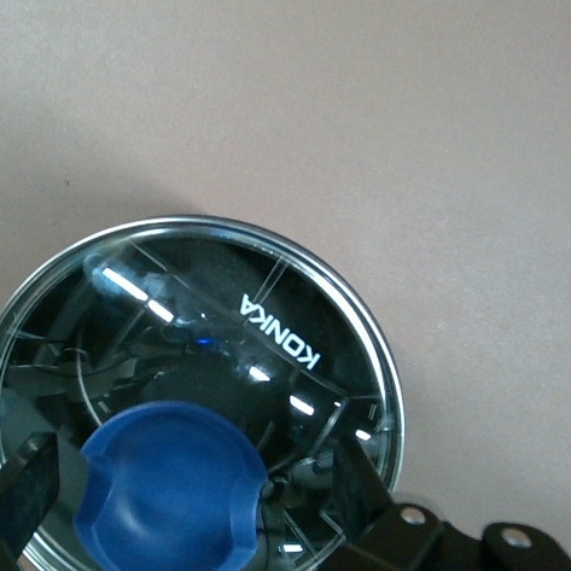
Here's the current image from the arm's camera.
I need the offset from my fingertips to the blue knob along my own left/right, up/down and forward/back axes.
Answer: 0.01 m left / 0.01 m up / 0.02 m back
